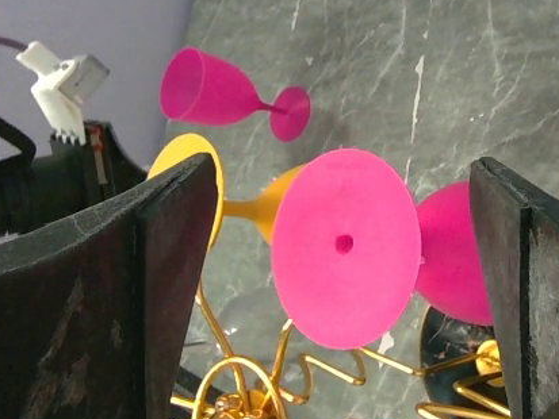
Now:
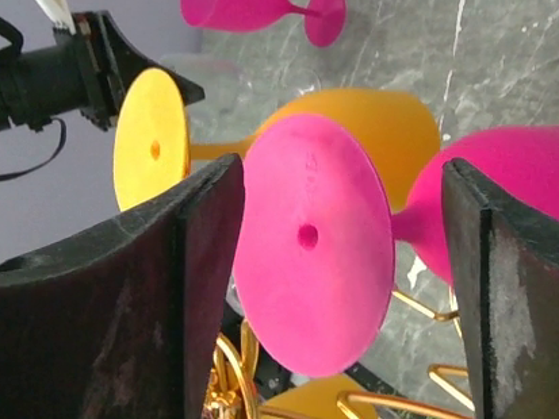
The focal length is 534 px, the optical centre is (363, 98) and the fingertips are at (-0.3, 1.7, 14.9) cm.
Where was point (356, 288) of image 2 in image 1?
[387, 278]
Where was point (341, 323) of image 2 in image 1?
[374, 304]
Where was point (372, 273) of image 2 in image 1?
[402, 266]
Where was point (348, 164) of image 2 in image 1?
[381, 184]
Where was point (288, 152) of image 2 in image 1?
[324, 181]
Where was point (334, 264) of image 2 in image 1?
[368, 261]
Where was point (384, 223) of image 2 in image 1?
[413, 228]
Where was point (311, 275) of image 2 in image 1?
[347, 271]
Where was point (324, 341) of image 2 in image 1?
[358, 318]
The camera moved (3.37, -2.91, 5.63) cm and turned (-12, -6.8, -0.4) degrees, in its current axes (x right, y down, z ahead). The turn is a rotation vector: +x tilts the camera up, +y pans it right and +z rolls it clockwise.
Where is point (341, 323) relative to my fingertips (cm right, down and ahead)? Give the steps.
Match in image 1: (374, 304)
Lens distortion: small
Corrected for the turn = (374, 304) rotated by (12, 6.8, 0.4) degrees = (435, 185)
Disparity in y = 185 − 323 = -138 px
Pixels from centre = 185 − 98 = 87 px
Depth = (focal length × move down − pixels from centre × move ahead) / disparity = (534 × (-2.91) − 87 × 5.63) / (-138) = (-1553.94 − 489.81) / (-138) = -2043.75 / (-138) = 14.8 cm
Right of the camera = (x − centre x) × depth / focal length = (341 − 363) × 14.8 / 534 = -0.6 cm
Down from the camera = (y − centre y) × depth / focal length = (323 − 98) × 14.8 / 534 = 6.2 cm
Offset = (right, down, depth) − fingertips = (-0.6, 6.2, 14.8) − (-0.3, 1.7, 14.9) = (-0.3, 4.5, -0.1) cm
Between the fingers? no
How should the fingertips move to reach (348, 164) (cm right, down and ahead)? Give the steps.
Match in image 1: (381, 184)
Lens distortion: small
Corrected for the turn = (381, 184) rotated by (12, 6.8, 0.4) degrees = (444, 72)
Disparity in x = 444 − 348 = 96 px
Pixels from centre = 444 − 363 = 81 px
Depth = (focal length × move right − pixels from centre × move ahead) / disparity = (534 × 3.37 − 81 × 5.63) / 96 = (1799.58 − 456.03) / 96 = 1343.55 / 96 = 14.0 cm
Right of the camera = (x − centre x) × depth / focal length = (348 − 363) × 14.0 / 534 = -0.4 cm
Down from the camera = (y − centre y) × depth / focal length = (164 − 98) × 14.0 / 534 = 1.7 cm
Offset = (right, down, depth) − fingertips = (-0.4, 1.7, 14.0) − (-0.3, 1.7, 14.9) = (-0.1, 0.0, -0.9) cm
Between the fingers? yes
